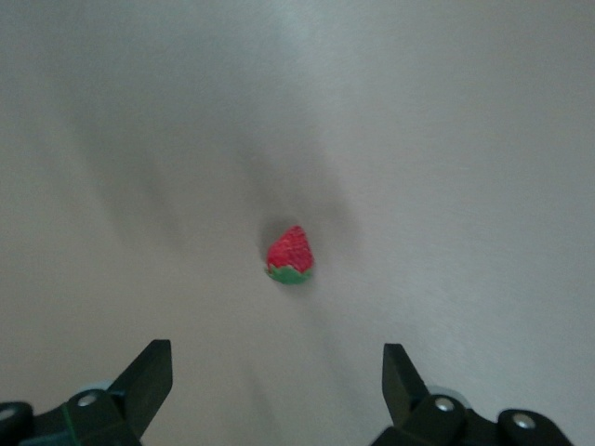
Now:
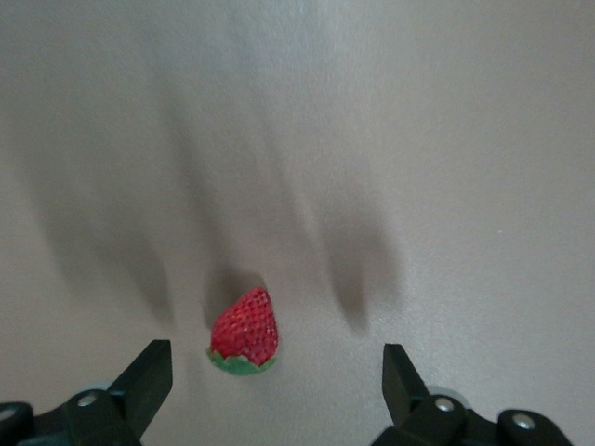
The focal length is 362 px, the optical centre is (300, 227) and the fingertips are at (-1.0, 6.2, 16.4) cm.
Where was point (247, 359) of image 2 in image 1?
[293, 267]
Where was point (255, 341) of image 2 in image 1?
[296, 256]
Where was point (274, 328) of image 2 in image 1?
[308, 250]
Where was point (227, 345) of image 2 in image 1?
[278, 259]
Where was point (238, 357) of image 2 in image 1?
[286, 266]
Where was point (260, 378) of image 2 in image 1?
[301, 292]
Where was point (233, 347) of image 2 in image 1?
[282, 259]
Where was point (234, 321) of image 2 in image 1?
[281, 243]
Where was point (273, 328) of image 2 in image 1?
[308, 249]
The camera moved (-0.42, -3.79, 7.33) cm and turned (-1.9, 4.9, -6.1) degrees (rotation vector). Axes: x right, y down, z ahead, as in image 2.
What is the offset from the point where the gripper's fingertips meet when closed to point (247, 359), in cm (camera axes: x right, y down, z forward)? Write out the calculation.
Same point in image 1: (293, 267)
Lens distortion: small
With the camera's turn undone = (293, 267) rotated by (1.9, -4.9, 6.1) degrees = (258, 252)
Shift in y = 252 - 359 = -107 px
Pixels from centre = 252 - 227 = 25 px
Depth = (focal length * move down - pixels from centre * move ahead) / shift = (362 * (-3.79) - 25 * 7.33) / (-107) = (-1371.98 - 183.25) / (-107) = -1555.23 / (-107) = 14.5 cm
Right of the camera = (x - centre x) * depth / focal length = (247 - 300) * 14.5 / 362 = -2.1 cm
Down from the camera = (y - centre y) * depth / focal length = (359 - 227) * 14.5 / 362 = 5.3 cm
From the fingertips = (right, down, depth) - fingertips = (-2.1, 5.3, 14.5) - (-1.0, 6.2, 16.4) = (-1.1, -0.9, -1.9) cm
Would the fingertips close on that exact spot? maybe
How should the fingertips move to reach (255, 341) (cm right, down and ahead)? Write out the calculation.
Same point in image 1: (296, 256)
Lens distortion: small
With the camera's turn undone = (296, 256) rotated by (1.9, -4.9, 6.1) degrees = (263, 242)
Shift in y = 242 - 341 = -99 px
Pixels from centre = 242 - 227 = 15 px
Depth = (focal length * move down - pixels from centre * move ahead) / shift = (362 * (-3.79) - 15 * 7.33) / (-99) = (-1371.98 - 109.95) / (-99) = -1481.93 / (-99) = 15.0 cm
Right of the camera = (x - centre x) * depth / focal length = (255 - 300) * 15.0 / 362 = -1.9 cm
Down from the camera = (y - centre y) * depth / focal length = (341 - 227) * 15.0 / 362 = 4.7 cm
From the fingertips = (right, down, depth) - fingertips = (-1.9, 4.7, 15.0) - (-1.0, 6.2, 16.4) = (-0.9, -1.5, -1.4) cm
Would the fingertips close on that exact spot? maybe
